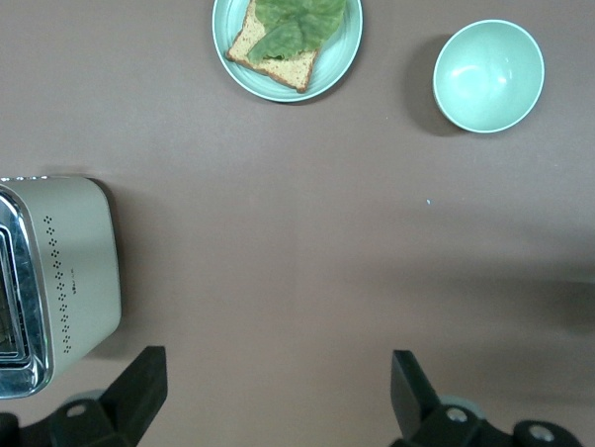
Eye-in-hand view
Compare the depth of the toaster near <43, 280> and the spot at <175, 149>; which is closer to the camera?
The toaster near <43, 280> is the nearer one.
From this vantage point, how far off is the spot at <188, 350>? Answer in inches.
It's about 24.1 inches away.
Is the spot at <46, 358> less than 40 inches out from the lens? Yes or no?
yes
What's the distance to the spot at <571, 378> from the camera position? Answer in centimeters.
Close to 57.7 centimeters.
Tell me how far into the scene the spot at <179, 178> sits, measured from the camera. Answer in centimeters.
It's 56.8 centimeters away.
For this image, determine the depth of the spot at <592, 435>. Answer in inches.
Close to 23.2 inches.
